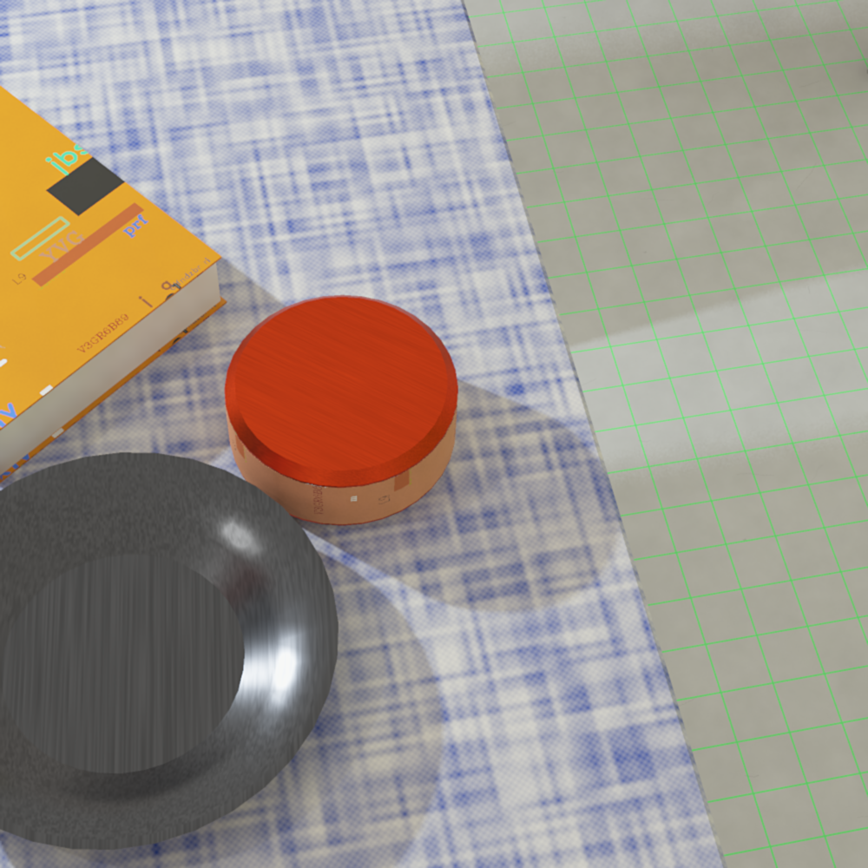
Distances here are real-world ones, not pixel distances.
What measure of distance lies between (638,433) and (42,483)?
1.155 meters

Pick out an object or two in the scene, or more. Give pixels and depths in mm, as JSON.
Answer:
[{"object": "plate", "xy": [151, 647], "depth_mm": 620}]

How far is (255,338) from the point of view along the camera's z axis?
656 mm

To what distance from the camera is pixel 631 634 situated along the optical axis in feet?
2.074

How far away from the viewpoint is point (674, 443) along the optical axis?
173.6cm

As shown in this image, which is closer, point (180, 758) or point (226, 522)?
point (180, 758)

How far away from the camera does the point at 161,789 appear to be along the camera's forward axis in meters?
0.585

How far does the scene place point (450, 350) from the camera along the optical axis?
2.292 ft

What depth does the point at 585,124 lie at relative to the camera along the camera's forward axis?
1.964 metres

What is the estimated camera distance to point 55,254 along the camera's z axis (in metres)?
0.683

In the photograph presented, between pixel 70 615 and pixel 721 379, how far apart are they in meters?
1.230

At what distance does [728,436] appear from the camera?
1.742 m

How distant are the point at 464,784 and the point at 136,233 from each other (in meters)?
0.249

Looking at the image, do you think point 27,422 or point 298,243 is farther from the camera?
point 298,243

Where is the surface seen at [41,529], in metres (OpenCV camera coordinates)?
(-0.140, 0.034, 0.635)

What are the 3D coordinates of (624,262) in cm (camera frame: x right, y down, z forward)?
(19.8, -17.8, 185.8)

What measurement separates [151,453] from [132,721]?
9.9 centimetres

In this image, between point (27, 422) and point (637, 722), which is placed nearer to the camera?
point (637, 722)
